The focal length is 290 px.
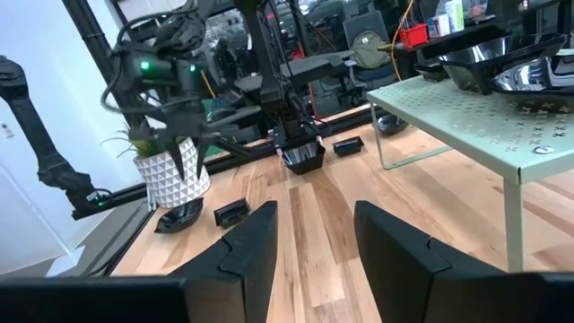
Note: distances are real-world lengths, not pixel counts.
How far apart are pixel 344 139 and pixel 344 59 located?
25.14 inches

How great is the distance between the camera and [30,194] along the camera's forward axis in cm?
259.8

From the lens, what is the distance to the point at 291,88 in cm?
71.7

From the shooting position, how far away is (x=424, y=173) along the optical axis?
0.453 meters

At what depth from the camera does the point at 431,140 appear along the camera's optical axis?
0.546 metres

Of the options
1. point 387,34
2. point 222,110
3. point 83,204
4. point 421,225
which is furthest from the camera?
point 387,34

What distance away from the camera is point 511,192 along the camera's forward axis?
0.188 metres

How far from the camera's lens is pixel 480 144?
21.1cm

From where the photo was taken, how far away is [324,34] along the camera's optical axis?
3.368 metres

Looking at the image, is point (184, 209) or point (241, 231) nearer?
point (241, 231)

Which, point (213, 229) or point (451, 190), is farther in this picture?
point (213, 229)

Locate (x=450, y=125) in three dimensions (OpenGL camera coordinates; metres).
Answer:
(0.139, 0.033, -0.256)

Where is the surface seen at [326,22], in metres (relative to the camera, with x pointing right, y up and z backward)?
(0.387, 1.593, -3.325)

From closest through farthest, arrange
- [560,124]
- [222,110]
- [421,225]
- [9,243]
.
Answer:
[560,124] < [421,225] < [222,110] < [9,243]

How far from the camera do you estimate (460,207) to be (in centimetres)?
35.9

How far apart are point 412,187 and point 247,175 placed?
0.378m

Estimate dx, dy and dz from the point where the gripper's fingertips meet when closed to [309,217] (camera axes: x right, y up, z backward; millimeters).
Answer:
(15, -66, -335)

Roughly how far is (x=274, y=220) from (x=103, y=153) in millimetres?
3333

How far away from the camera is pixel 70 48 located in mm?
2617

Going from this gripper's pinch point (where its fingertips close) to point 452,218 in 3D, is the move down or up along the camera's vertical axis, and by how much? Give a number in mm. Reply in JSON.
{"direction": "down", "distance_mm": 49}

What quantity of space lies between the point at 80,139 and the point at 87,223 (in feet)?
2.911

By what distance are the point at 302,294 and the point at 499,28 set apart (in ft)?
9.942

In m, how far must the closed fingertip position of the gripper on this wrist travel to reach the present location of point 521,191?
0.152

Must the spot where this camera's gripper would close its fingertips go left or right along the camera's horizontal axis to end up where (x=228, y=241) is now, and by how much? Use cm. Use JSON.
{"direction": "left", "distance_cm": 2.7}

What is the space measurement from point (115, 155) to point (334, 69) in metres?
2.681

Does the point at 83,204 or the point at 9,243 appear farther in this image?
the point at 9,243

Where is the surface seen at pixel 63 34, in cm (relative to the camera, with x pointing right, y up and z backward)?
(-205.3, 113.7, -257.4)
